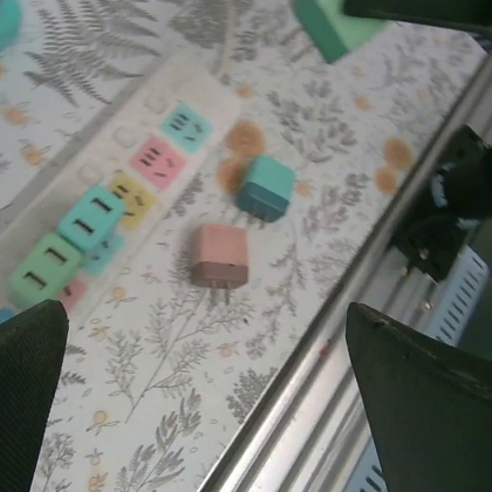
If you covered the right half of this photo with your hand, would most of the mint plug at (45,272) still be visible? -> yes
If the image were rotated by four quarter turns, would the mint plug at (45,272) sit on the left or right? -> left
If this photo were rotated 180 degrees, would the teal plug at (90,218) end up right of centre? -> yes
